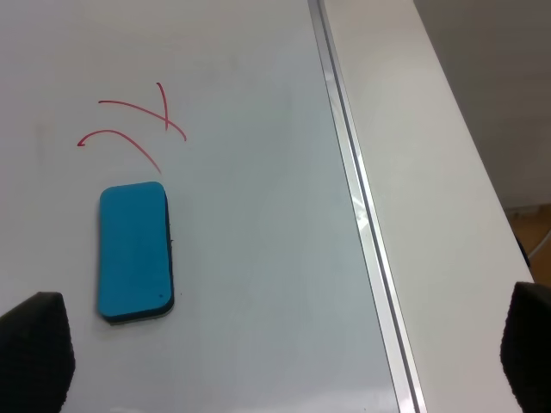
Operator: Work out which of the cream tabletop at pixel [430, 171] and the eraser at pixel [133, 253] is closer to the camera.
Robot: eraser
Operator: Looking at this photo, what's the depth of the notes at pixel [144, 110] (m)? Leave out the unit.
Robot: 0.526
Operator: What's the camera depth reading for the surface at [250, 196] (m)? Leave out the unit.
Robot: 0.461
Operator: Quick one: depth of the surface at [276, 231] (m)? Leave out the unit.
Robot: 0.438
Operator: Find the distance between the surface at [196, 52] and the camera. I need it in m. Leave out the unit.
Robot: 0.587
